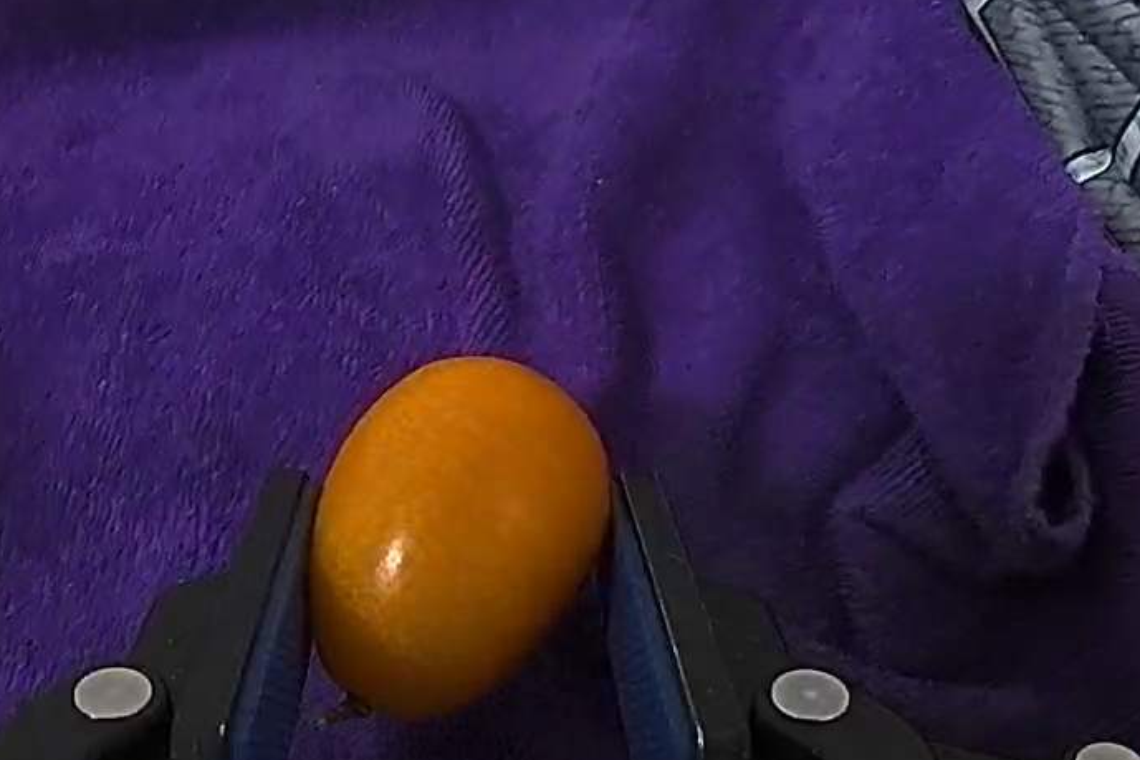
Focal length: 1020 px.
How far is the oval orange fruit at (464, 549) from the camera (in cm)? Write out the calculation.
True span ≈ 3.1 cm
Opposite edges: (337, 455), (558, 618)
Apparent span = √((558 - 337)² + (618 - 455)²) = 275 px
Distance from the camera = focal length · true span / apparent span = 1020 · 3.1 / 275 = 11.5 cm
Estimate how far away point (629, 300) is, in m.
0.161
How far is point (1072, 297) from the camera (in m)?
0.119
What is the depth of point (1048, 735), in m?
0.098
